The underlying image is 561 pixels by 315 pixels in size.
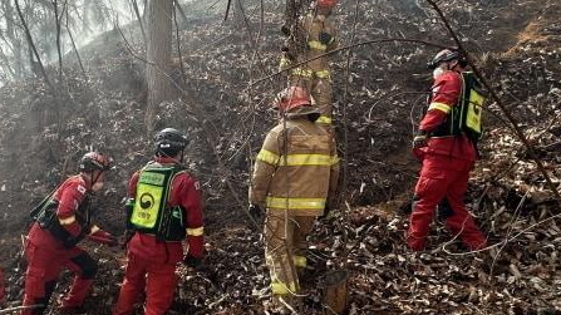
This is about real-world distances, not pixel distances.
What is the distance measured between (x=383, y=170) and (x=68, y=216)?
14.5 ft

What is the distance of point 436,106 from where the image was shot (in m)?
5.32

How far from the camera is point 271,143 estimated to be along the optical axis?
4819mm

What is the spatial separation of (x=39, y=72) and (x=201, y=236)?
21.5 ft

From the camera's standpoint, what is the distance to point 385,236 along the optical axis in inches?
220

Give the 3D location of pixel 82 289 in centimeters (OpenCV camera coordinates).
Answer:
(-250, 167, 493)

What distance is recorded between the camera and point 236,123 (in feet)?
24.6

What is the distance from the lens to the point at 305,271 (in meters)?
5.16

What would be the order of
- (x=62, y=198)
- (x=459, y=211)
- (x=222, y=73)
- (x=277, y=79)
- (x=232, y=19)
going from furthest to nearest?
1. (x=232, y=19)
2. (x=222, y=73)
3. (x=277, y=79)
4. (x=459, y=211)
5. (x=62, y=198)

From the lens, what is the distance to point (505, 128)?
24.3 ft

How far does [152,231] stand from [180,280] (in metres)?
1.07

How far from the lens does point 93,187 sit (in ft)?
16.3

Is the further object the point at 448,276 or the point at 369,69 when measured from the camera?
the point at 369,69

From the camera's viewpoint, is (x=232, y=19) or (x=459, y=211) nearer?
(x=459, y=211)

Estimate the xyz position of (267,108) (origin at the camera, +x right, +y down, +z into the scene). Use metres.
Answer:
(-0.30, -0.81, 7.57)

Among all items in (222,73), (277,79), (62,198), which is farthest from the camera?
(222,73)

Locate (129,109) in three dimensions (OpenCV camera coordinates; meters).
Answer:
(-2.96, -0.94, 8.05)

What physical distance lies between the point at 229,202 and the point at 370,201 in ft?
6.30

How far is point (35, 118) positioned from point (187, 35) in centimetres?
430

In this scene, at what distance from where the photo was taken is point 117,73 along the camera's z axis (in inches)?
363

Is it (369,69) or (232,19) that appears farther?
(232,19)

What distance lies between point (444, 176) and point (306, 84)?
8.37 feet

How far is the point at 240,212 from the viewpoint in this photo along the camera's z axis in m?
6.14
